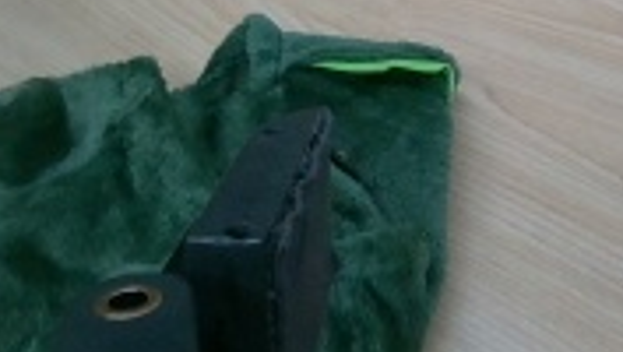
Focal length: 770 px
| closer one (the surface at (374,19), the surface at (26,262)) | The surface at (26,262). |
| range to the surface at (621,68) | 24.5 centimeters. |
| the surface at (202,93) depth estimate | 26.4 centimeters. |
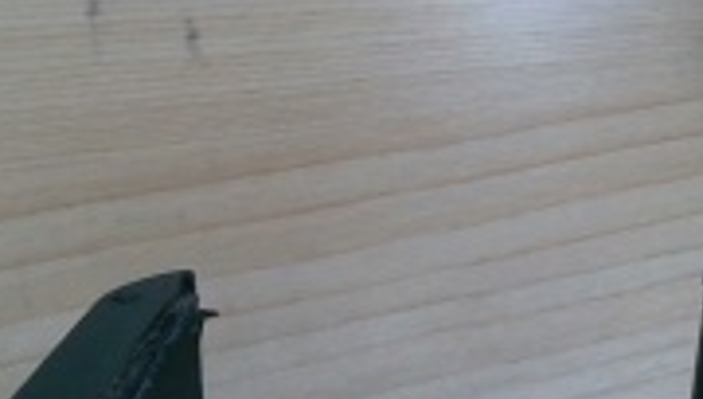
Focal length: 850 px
| closer one (the surface at (111,369), the surface at (392,260)) | The surface at (111,369). |
| range to the surface at (337,103) | 19.0 centimeters. |
| the surface at (60,177) depth estimate | 17.0 centimeters. |
